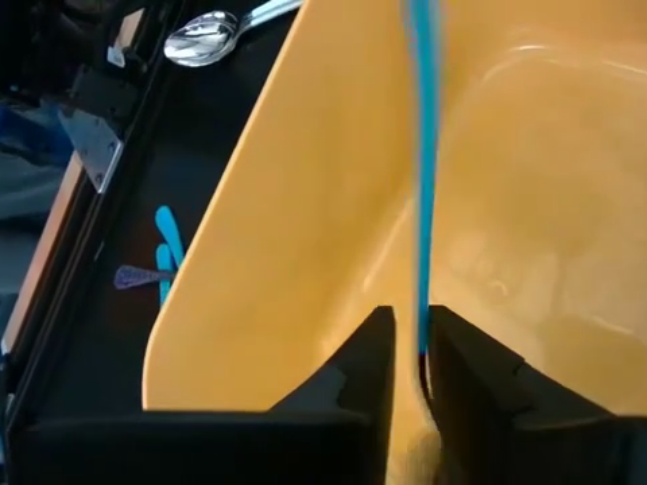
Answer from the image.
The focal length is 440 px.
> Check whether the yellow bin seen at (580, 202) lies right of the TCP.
yes
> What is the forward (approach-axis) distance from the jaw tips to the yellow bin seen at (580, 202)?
4.4 cm
